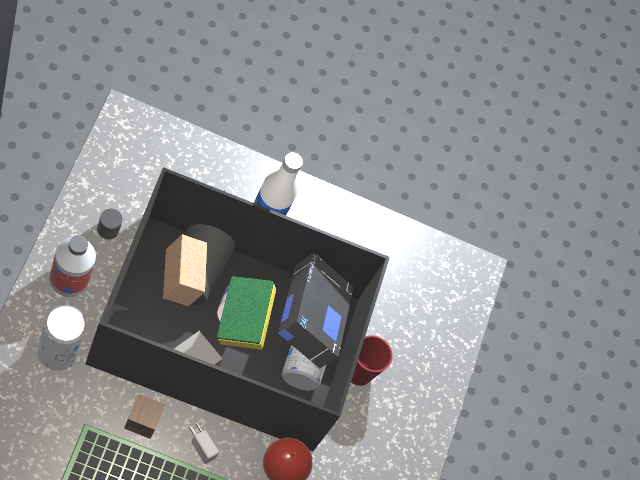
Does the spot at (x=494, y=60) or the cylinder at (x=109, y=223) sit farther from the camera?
spot at (x=494, y=60)

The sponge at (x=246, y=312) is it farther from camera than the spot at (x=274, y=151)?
no

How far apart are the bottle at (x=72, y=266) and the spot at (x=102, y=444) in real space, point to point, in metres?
0.3

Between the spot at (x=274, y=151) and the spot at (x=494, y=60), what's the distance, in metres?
0.7

